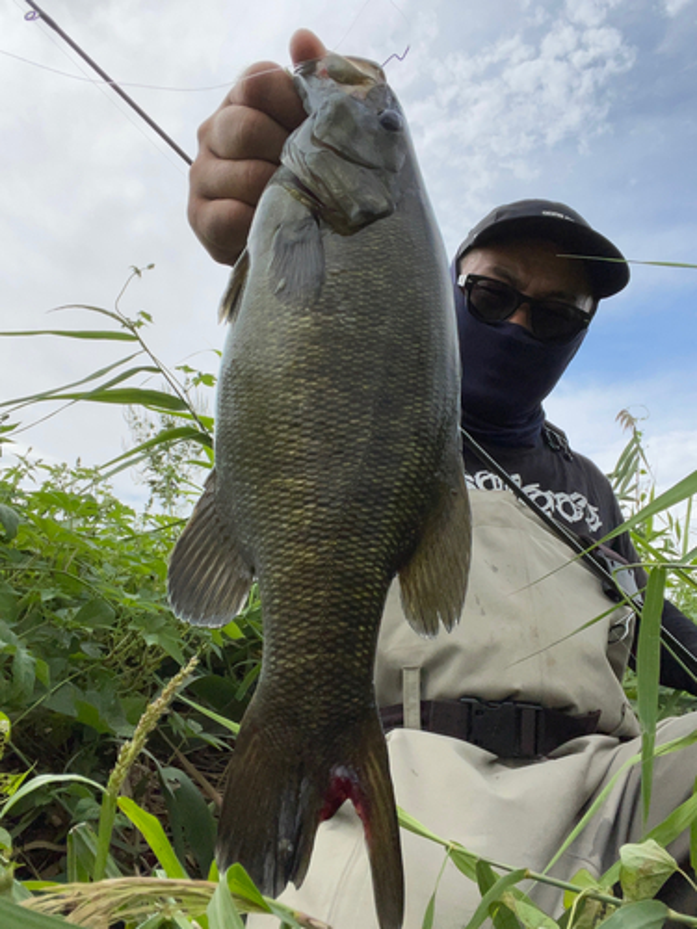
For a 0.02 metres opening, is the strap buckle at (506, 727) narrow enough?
no

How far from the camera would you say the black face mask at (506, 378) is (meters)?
1.185 metres

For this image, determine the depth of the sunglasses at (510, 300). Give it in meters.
1.200 metres

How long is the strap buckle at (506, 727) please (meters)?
0.086 metres

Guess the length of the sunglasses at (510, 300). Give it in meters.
0.162 metres

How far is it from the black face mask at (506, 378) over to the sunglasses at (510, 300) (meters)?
0.096 metres

